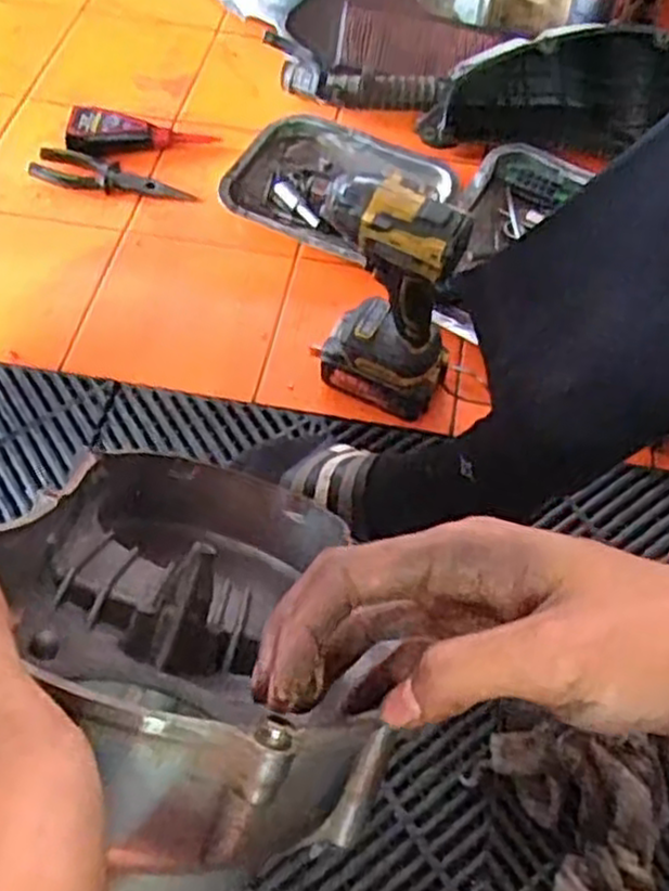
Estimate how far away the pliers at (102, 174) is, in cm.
95.9
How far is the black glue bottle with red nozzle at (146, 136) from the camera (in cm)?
99.2
